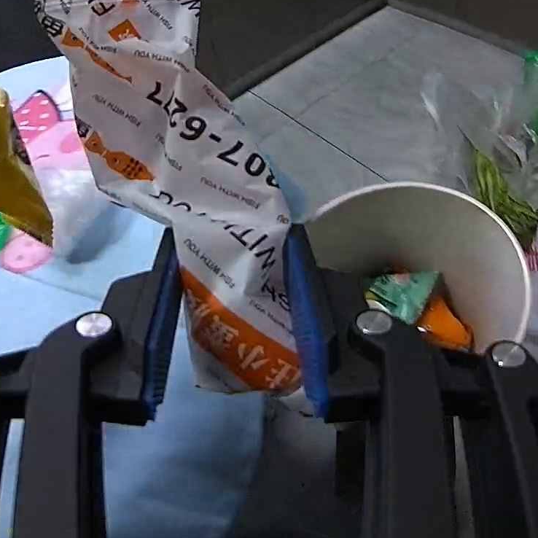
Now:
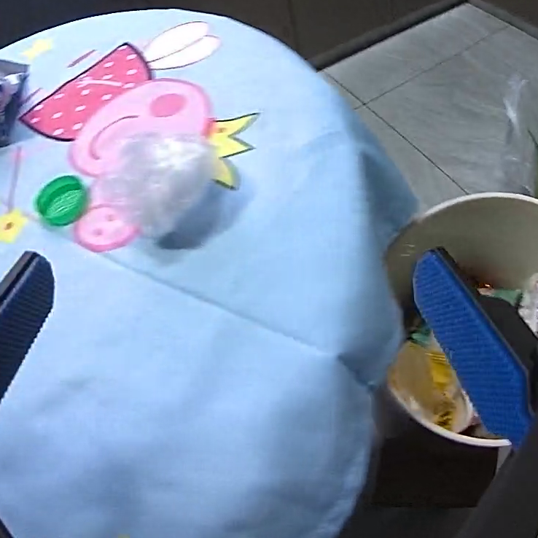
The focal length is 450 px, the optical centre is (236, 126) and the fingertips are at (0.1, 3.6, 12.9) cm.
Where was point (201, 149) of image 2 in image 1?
[89, 175]
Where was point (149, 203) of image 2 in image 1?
[54, 227]
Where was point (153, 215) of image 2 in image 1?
[58, 236]
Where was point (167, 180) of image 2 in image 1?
[62, 204]
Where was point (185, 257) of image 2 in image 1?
[87, 268]
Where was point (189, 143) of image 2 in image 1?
[79, 171]
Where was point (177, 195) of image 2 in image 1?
[73, 217]
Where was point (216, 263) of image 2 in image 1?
[111, 270]
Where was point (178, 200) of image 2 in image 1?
[76, 221]
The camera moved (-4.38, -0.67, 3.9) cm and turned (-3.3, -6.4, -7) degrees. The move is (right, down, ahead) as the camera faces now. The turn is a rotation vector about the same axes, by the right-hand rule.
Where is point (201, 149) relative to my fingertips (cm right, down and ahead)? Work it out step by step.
Match in image 1: (89, 175)
Lens distortion: too large to triangulate
Depth by eye ≈ 23.8 cm
Right of the camera = (x − centre x) × depth / focal length = (201 − 236) × 23.8 / 450 = -1.9 cm
Down from the camera = (y − centre y) × depth / focal length = (149 − 126) × 23.8 / 450 = 1.2 cm
Offset = (right, down, depth) − fingertips = (-1.9, 1.2, 23.8) − (0.1, 3.6, 12.9) = (-2.0, -2.4, 10.9) cm
Would closing now pinch that exact spot? no
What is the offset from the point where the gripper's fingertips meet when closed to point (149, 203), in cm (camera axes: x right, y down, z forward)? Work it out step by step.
Match in image 1: (54, 227)
Lens distortion: too large to triangulate
Depth by eye ≈ 22.7 cm
Right of the camera ≈ -4.5 cm
Down from the camera ≈ 4.0 cm
Offset = (right, down, depth) − fingertips = (-4.5, 4.0, 22.7) − (0.1, 3.6, 12.9) = (-4.6, 0.4, 9.8) cm
Would closing now pinch that exact spot? no
